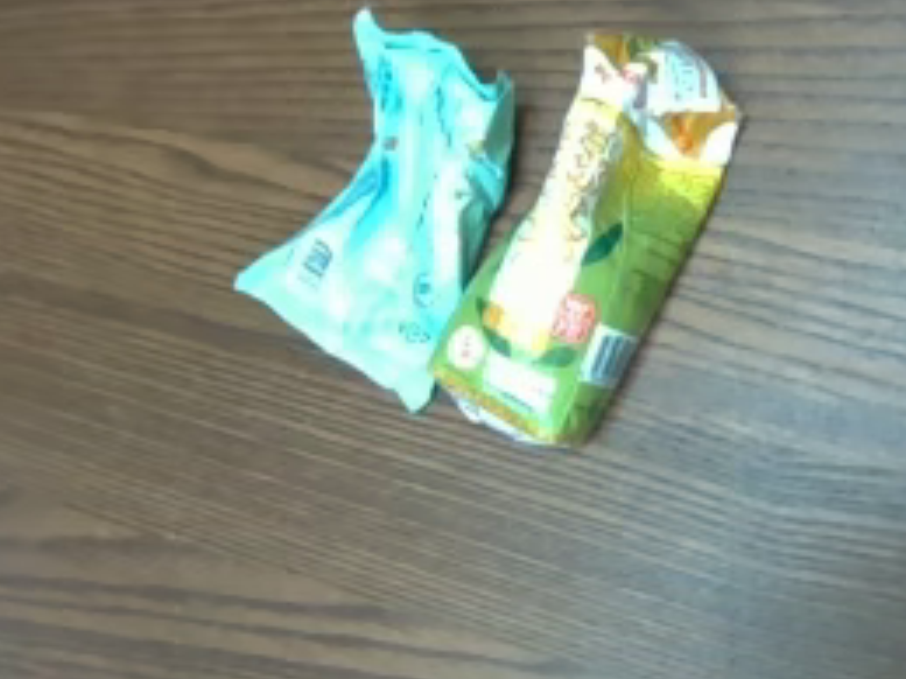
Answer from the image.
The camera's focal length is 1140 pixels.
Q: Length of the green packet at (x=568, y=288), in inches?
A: About 5.5 inches.
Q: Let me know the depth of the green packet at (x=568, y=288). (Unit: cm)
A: Close to 36.7 centimetres.
